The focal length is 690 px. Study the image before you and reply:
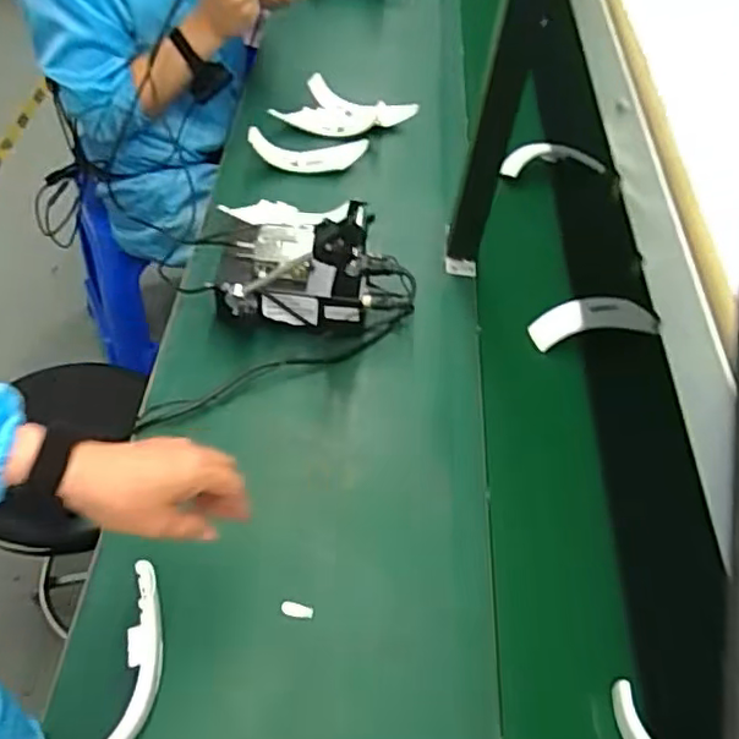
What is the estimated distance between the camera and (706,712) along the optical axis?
2.241 feet

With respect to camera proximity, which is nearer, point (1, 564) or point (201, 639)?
point (201, 639)

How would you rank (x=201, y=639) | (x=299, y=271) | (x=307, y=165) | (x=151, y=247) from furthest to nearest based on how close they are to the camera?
(x=151, y=247) > (x=307, y=165) > (x=299, y=271) > (x=201, y=639)

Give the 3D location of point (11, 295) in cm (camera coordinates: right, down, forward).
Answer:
(-106.9, -22.1, 207.3)

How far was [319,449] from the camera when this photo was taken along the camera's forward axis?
0.78 meters

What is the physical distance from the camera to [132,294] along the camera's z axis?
1483mm

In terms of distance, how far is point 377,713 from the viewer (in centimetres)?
58.7

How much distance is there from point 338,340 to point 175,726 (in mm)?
456

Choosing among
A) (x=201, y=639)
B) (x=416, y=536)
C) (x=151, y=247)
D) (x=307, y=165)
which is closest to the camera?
(x=201, y=639)

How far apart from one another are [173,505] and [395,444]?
34.9cm

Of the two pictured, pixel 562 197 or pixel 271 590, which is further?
pixel 562 197

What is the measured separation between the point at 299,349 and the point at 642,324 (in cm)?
43.6

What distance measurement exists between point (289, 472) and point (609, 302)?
0.47m

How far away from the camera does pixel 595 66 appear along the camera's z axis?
77.5 centimetres

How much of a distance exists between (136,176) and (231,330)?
0.53 metres

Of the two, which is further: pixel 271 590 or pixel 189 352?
pixel 189 352

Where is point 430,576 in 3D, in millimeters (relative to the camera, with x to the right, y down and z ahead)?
(59, 201, 671)

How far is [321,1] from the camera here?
60.91 inches

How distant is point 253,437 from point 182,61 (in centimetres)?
66.4

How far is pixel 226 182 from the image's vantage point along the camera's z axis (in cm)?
108.4

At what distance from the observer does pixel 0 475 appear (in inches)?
16.37

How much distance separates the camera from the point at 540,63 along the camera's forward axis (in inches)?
39.16

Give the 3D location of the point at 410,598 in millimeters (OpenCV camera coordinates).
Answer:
(39, 218, 659)
